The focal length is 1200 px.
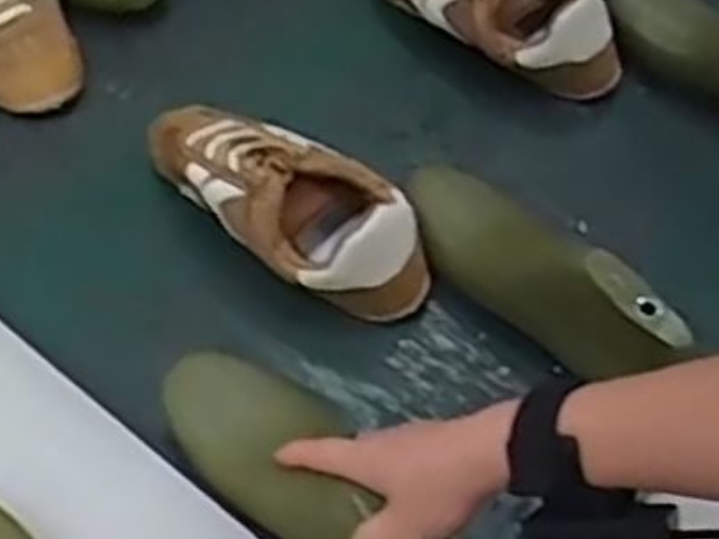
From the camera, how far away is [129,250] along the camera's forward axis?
31.88 inches

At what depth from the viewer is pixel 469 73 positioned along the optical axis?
0.916 metres

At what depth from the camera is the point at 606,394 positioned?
1.708 ft

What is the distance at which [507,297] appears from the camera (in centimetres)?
74.1

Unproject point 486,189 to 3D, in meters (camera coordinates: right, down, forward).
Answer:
(0.086, -0.054, 0.808)

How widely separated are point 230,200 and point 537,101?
0.863 feet

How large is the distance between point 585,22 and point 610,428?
45.1 centimetres

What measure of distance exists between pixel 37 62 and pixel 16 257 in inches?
6.63

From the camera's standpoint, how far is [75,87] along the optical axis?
0.911 metres

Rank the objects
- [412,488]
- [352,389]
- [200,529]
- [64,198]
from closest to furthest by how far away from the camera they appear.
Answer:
[412,488]
[200,529]
[352,389]
[64,198]

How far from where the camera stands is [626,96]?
92.7 cm

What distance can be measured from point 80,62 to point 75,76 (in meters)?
0.012

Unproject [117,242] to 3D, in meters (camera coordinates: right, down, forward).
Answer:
(-0.159, -0.017, 0.812)

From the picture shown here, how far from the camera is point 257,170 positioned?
2.524ft

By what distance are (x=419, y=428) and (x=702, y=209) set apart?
0.394m

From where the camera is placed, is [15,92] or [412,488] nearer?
[412,488]

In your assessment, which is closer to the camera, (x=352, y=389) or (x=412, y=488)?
(x=412, y=488)

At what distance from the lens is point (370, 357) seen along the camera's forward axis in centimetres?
77.1

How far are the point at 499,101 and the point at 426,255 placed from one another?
179mm

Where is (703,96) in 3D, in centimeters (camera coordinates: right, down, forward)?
(25.8, -13.0, 88.8)

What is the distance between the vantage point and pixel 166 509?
655 mm

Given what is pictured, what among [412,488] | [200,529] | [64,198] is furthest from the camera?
[64,198]

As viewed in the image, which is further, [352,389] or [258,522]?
[352,389]
